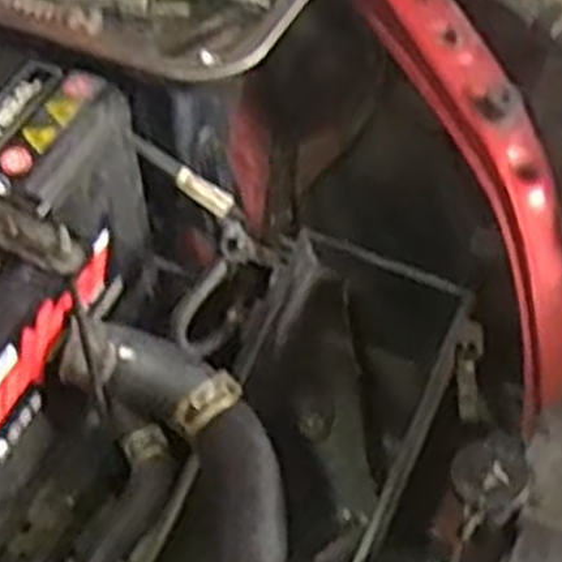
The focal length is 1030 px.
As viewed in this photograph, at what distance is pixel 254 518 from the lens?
549mm

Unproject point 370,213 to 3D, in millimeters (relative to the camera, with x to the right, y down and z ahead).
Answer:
(80, -60, 910)

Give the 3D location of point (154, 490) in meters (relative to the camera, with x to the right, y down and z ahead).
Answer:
(-0.076, 0.127, 0.619)

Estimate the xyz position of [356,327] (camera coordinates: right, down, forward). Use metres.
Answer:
(0.054, 0.034, 0.728)

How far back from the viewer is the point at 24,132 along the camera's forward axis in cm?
56.1

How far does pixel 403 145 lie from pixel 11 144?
16.31 inches

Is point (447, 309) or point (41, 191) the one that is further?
point (447, 309)

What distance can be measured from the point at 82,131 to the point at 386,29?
0.211 meters

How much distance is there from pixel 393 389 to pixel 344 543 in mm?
147

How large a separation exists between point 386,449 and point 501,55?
28.9 cm

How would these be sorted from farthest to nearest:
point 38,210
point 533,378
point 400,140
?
point 400,140
point 533,378
point 38,210

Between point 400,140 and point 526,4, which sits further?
point 400,140

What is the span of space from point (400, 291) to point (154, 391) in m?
0.170

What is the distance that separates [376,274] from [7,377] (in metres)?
0.239

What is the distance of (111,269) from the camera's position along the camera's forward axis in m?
0.650

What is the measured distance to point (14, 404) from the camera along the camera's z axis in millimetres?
588

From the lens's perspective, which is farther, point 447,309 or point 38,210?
point 447,309

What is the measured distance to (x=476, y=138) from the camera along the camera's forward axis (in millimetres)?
621

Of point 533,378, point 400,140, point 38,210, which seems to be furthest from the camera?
point 400,140

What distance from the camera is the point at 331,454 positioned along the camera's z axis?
75.9cm

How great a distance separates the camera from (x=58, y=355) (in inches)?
24.54

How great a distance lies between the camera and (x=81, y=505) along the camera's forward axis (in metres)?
0.646

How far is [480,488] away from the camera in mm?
530
